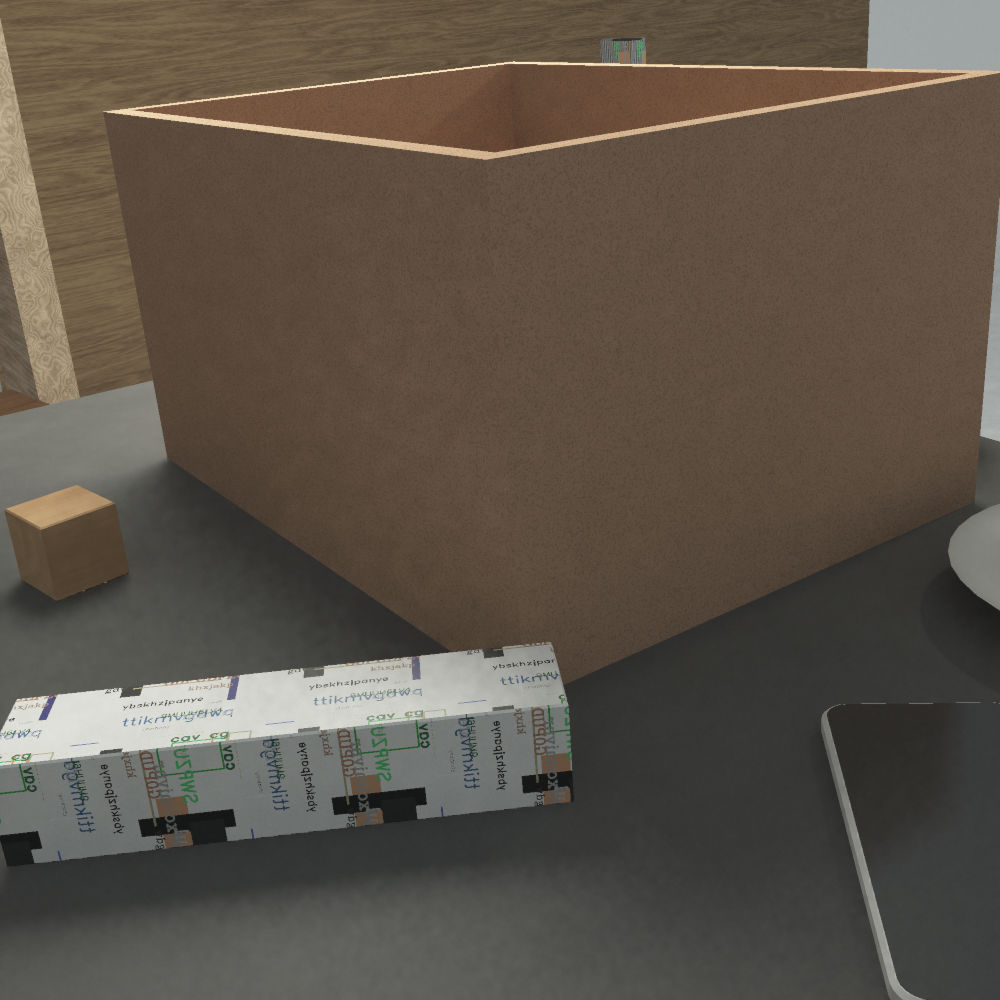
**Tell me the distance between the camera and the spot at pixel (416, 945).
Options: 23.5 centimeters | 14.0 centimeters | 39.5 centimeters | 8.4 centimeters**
39.5 centimeters

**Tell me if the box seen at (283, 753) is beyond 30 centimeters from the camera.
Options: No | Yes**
Yes

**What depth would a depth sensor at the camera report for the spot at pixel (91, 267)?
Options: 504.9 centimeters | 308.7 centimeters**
308.7 centimeters

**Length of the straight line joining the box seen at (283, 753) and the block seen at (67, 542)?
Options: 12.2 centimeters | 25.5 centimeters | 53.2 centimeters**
25.5 centimeters

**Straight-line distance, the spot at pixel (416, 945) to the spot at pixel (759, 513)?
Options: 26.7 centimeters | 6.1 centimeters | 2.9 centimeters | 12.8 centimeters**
26.7 centimeters

